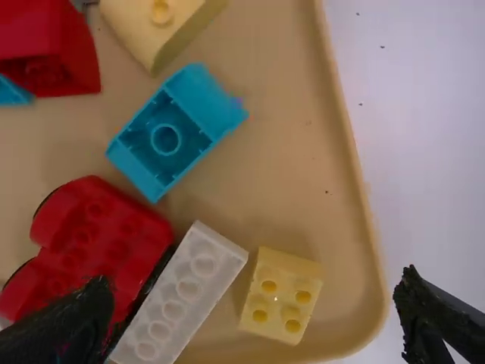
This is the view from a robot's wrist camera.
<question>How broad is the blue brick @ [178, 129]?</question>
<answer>around 32 mm</answer>
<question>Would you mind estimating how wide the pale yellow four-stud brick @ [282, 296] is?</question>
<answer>around 32 mm</answer>
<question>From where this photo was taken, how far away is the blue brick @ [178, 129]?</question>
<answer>around 126 mm</answer>
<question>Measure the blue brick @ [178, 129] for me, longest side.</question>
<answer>around 58 mm</answer>
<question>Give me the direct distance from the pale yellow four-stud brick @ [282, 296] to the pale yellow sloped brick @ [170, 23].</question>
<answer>around 130 mm</answer>
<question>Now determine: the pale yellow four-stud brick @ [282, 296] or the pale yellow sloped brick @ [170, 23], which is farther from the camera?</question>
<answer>the pale yellow four-stud brick</answer>
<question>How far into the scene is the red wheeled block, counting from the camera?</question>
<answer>around 139 mm</answer>
